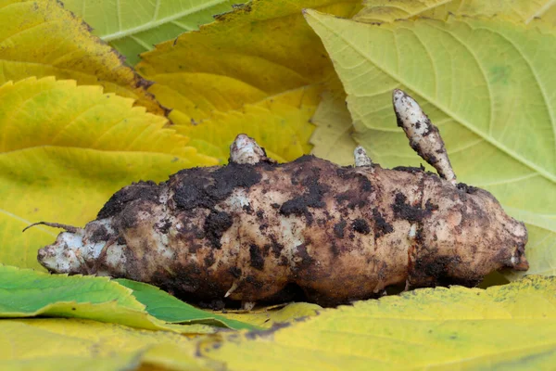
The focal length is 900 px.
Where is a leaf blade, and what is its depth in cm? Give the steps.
Pixel: (460, 102)
Edge pixels: (309, 11), (554, 172)
Size in pixels = √((554 - 309)² + (172 - 11)²) = 293 px
Actual size ≈ 7.2 cm
Distance = focal length · actual size / size in pixels = 900 · 7.2 / 293 = 22.1 cm
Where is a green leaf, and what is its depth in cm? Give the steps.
Pixel: (176, 308)
Edge pixels: (115, 280), (252, 328)
Size in pixels = √((252 - 115)² + (328 - 280)²) = 145 px
Actual size ≈ 2.9 cm
Distance = focal length · actual size / size in pixels = 900 · 2.9 / 145 = 18.0 cm
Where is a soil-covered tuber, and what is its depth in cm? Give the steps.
Pixel: (297, 227)
Edge pixels: (42, 249), (520, 223)
Size in pixels = √((520 - 42)² + (249 - 223)²) = 479 px
Actual size ≈ 10.3 cm
Distance = focal length · actual size / size in pixels = 900 · 10.3 / 479 = 19.4 cm
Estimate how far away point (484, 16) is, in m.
0.22
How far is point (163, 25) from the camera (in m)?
0.23
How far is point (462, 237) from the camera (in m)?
0.20
